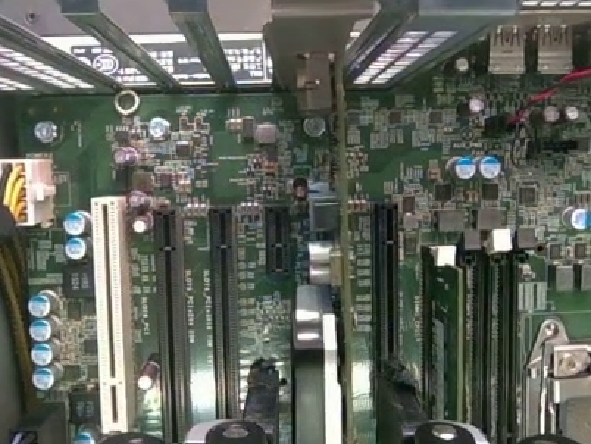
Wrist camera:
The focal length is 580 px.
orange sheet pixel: Not found.
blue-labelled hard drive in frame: No.
the green motherboard at pixel (538,144) ↔ the spot at (78,438) distance: 21cm.
